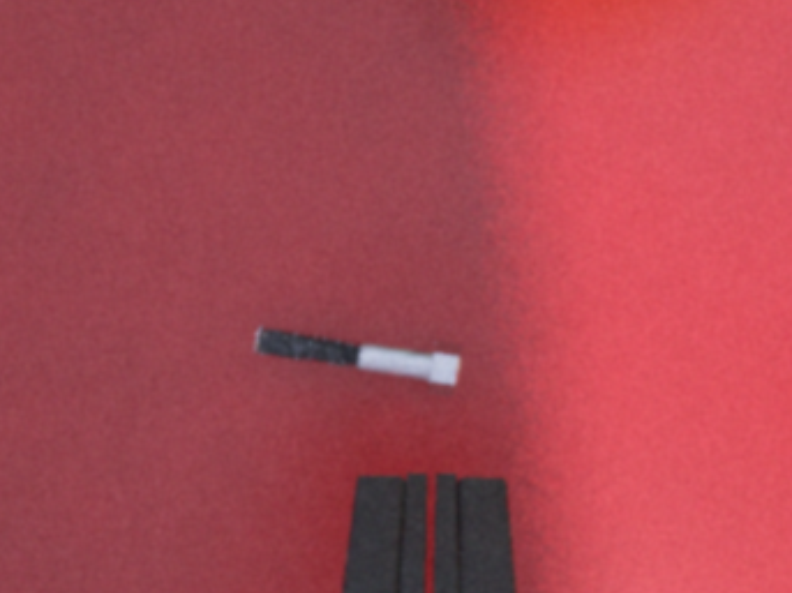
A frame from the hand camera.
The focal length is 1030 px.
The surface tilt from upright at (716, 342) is 90°.
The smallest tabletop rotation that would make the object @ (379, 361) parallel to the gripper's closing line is 8°.
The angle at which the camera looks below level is 86°.
